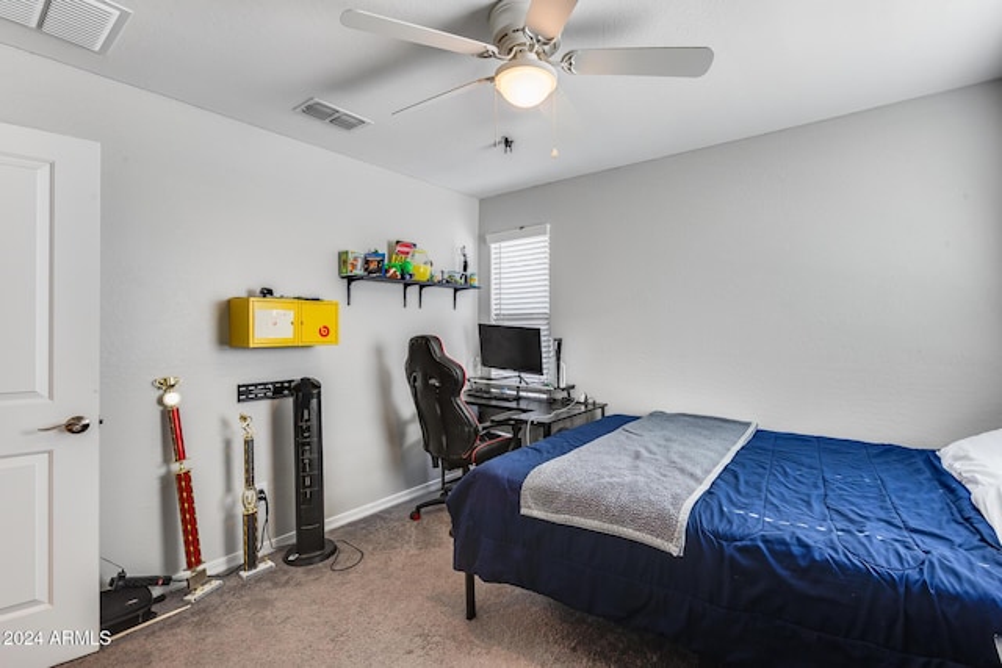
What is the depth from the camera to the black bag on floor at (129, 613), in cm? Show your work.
Edges: (99, 599), (159, 599)
Actual span across the line of sight: about 26.7 cm
Span in pixels = 159 - 99 = 60 px
Focal length: about 460 px
Distance = focal length * actual span / span in pixels = 460 * 26.7 / 60 = 204.7 cm
